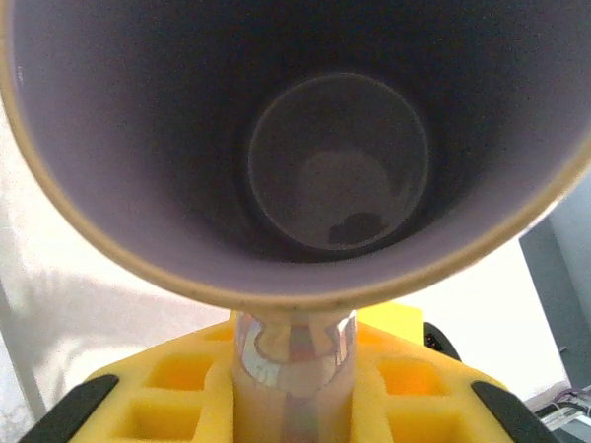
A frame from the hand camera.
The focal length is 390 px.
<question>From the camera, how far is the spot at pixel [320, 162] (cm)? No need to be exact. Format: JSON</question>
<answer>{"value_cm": 15}</answer>
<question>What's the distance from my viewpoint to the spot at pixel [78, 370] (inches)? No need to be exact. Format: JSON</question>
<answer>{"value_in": 26}</answer>
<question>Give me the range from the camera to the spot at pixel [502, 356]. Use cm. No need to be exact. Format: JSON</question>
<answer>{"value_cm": 79}</answer>
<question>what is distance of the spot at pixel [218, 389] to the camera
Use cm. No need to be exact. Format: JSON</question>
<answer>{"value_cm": 6}</answer>
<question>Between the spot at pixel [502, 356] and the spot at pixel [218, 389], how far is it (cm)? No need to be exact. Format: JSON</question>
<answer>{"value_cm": 88}</answer>
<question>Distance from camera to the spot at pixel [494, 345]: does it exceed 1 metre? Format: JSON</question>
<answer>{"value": false}</answer>
